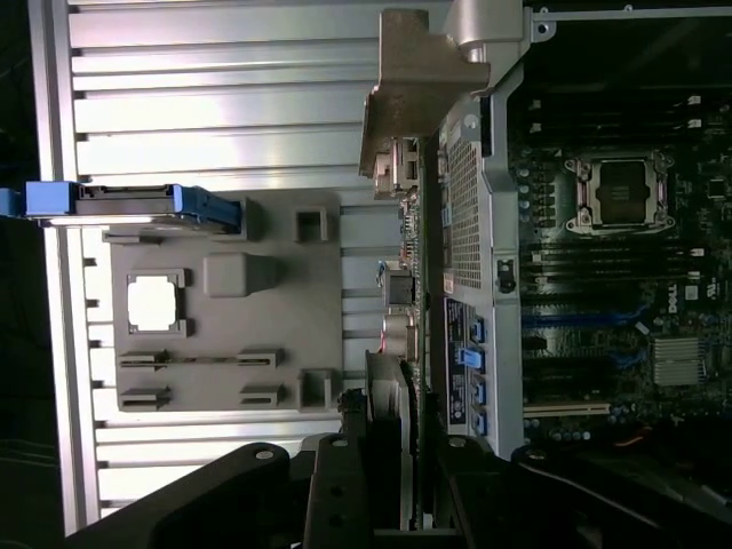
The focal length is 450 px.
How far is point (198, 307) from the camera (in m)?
0.428
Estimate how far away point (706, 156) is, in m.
0.412
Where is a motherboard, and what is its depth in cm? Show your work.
Location: (621, 174)
Endpoints: (620, 94), (620, 427)
Size in pixels = 427 − 94 = 333 px
Real size ≈ 30.7 cm
Depth = focal length × real size / size in pixels = 450 × 30.7 / 333 = 41.5 cm
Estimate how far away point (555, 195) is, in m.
0.411
